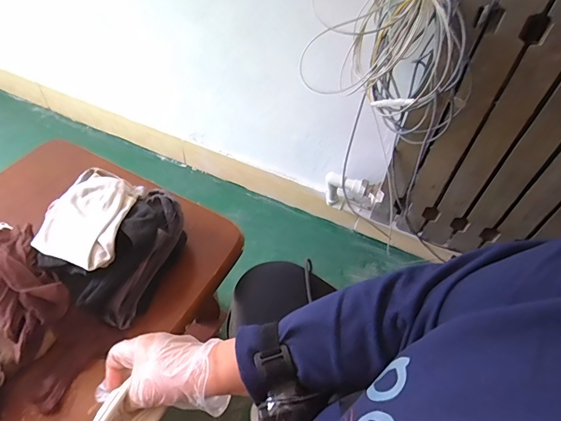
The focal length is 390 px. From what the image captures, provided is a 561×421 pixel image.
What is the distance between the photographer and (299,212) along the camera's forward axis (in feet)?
3.962

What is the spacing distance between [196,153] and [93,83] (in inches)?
16.15

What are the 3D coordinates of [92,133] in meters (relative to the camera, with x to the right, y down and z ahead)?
(-0.667, -0.274, 1.385)

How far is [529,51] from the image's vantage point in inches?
20.98

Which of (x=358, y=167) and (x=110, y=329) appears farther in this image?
(x=358, y=167)

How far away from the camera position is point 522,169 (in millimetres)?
671

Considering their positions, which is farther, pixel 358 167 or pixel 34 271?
pixel 358 167

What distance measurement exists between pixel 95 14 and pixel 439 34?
3.220ft

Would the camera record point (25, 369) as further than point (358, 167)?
No

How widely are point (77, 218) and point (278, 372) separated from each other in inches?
13.99

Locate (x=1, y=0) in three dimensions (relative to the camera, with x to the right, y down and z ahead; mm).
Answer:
(-851, -641, 1191)

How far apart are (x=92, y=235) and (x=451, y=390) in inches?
18.49

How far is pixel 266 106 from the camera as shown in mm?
1013

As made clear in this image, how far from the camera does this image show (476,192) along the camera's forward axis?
0.741 meters

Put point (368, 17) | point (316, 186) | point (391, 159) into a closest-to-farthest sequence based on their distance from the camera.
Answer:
point (368, 17) → point (391, 159) → point (316, 186)

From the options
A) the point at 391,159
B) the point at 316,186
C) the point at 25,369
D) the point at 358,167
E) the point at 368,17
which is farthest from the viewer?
the point at 316,186

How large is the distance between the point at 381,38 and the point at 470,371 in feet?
1.949

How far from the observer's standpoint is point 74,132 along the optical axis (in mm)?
1381

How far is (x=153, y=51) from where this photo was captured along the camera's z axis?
1.079 meters

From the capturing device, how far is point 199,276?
0.635 m

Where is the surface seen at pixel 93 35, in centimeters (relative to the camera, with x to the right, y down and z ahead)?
(-55.1, -51.5, 114.7)

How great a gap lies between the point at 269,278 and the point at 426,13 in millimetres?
442

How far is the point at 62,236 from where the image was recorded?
20.73 inches
